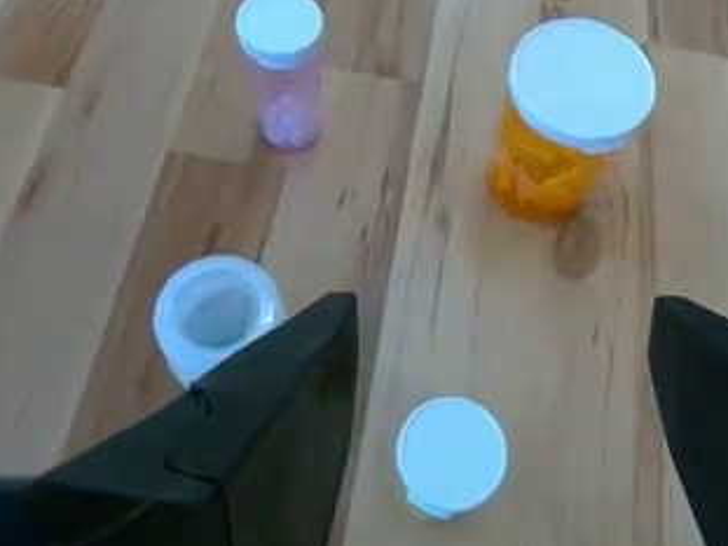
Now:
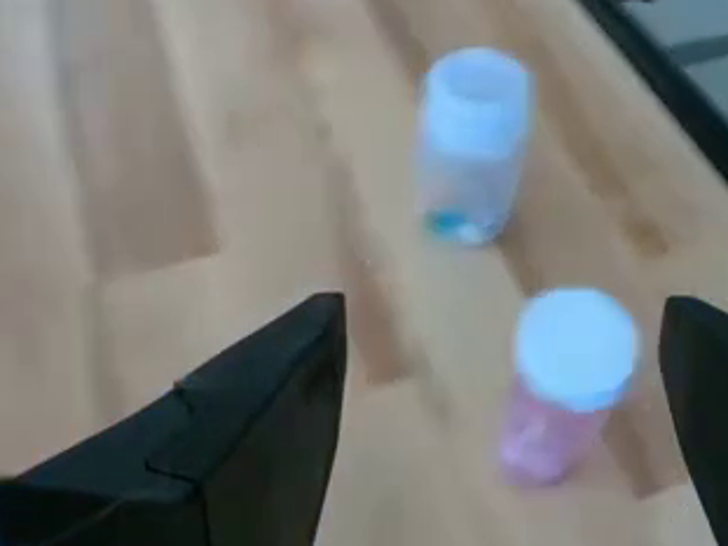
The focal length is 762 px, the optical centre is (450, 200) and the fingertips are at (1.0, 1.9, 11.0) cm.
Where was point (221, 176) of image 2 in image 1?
out of view
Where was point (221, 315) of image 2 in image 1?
out of view
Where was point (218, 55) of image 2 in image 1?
out of view
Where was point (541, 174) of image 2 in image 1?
out of view
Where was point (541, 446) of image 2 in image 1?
out of view
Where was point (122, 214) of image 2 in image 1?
[673, 2]
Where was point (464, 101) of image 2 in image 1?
out of view
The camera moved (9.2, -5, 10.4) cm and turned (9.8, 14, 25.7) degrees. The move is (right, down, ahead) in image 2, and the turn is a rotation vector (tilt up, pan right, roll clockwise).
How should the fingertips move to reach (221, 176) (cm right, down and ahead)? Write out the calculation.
Same point in image 1: out of view, so can't triangulate
Estimated depth ≈ 26.9 cm
Right of the camera = (x − centre x) × depth / focal length = (221 − 450) × 26.9 / 762 = -8.1 cm
Down from the camera = (y − centre y) × depth / focal length = (176 − 200) × 26.9 / 762 = -0.8 cm
Offset = (right, down, depth) − fingertips = (-8.1, -0.8, 26.9) − (1.0, 1.9, 11.0) = (-9.1, -2.7, 15.9) cm
Is that point where the fingertips would close? no
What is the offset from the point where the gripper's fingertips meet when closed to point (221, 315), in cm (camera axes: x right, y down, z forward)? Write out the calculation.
Same point in image 1: out of view, so can't triangulate
Estimated depth ≈ 23.3 cm
Right of the camera = (x − centre x) × depth / focal length = (221 − 450) × 23.3 / 762 = -7.0 cm
Down from the camera = (y − centre y) × depth / focal length = (315 − 200) × 23.3 / 762 = 3.5 cm
Offset = (right, down, depth) − fingertips = (-7.0, 3.5, 23.3) − (1.0, 1.9, 11.0) = (-8.0, 1.6, 12.3) cm
Is that point where the fingertips would close? no
